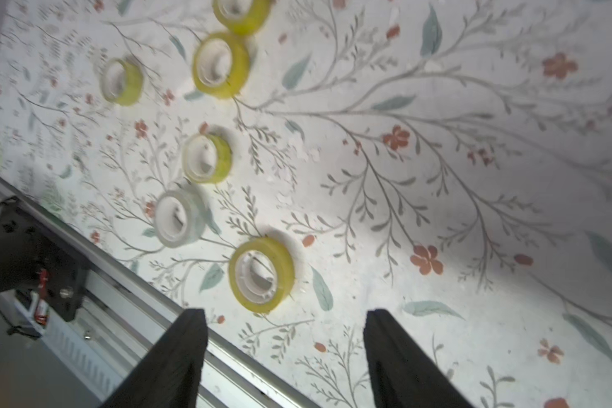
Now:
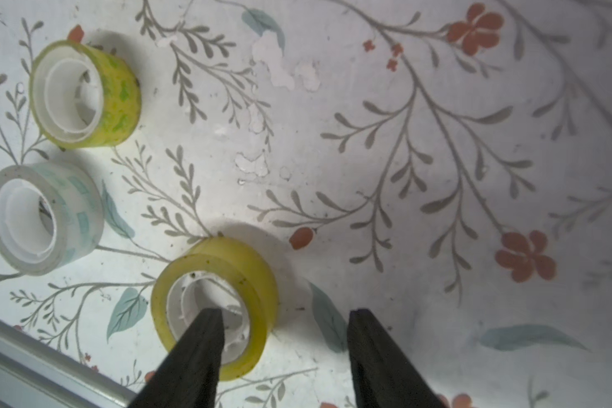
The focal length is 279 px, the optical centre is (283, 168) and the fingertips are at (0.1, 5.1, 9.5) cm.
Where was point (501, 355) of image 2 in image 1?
[416, 318]
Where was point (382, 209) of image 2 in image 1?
[351, 227]
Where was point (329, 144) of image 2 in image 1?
[324, 190]
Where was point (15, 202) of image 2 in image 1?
[165, 209]
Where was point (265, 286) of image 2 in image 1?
[287, 265]
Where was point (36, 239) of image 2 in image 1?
[173, 229]
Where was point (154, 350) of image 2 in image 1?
[225, 302]
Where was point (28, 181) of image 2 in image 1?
[175, 198]
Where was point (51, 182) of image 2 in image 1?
[186, 199]
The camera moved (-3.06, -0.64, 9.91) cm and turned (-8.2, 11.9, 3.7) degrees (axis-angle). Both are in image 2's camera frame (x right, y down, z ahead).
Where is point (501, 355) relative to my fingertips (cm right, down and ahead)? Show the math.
Same point in image 1: (416, 318)
Lens distortion: small
With the camera's turn undone = (416, 318) rotated by (8.2, -11.9, -3.7) degrees = (352, 256)
Shift in x = 352 − 501 = -149 px
Pixels from centre = 352 − 283 = 69 px
Depth = (focal length × move right − pixels from centre × move ahead) ÷ shift = (279 × (-3.06) − 69 × 9.91) ÷ (-149) = (-853.74 − 683.79) ÷ (-149) = -1537.53 ÷ (-149) = 10.3 cm
Right of the camera ≈ 8.1 cm
Down from the camera ≈ 6.4 cm
From the fingertips = (right, down, depth) − fingertips = (8.1, 6.4, 10.3) − (0.1, 5.1, 9.5) = (8.0, 1.3, 0.8) cm
Would the fingertips close on that exact spot? no
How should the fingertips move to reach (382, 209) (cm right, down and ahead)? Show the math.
Same point in image 1: (351, 227)
Lens distortion: small
With the camera's turn undone = (351, 227) rotated by (8.2, -11.9, -3.7) degrees = (293, 183)
Shift in x = 293 − 382 = -89 px
Pixels from centre = 293 − 283 = 10 px
Depth = (focal length × move right − pixels from centre × move ahead) ÷ shift = (279 × (-3.06) − 10 × 9.91) ÷ (-89) = (-853.74 − 99.1) ÷ (-89) = -952.84 ÷ (-89) = 10.7 cm
Right of the camera = (x − centre x) × depth ÷ focal length = (382 − 283) × 10.7 ÷ 279 = 3.8 cm
Down from the camera = (y − centre y) × depth ÷ focal length = (209 − 168) × 10.7 ÷ 279 = 1.6 cm
From the fingertips = (right, down, depth) − fingertips = (3.8, 1.6, 10.7) − (0.1, 5.1, 9.5) = (3.7, -3.5, 1.2) cm
Would the fingertips close on that exact spot? no
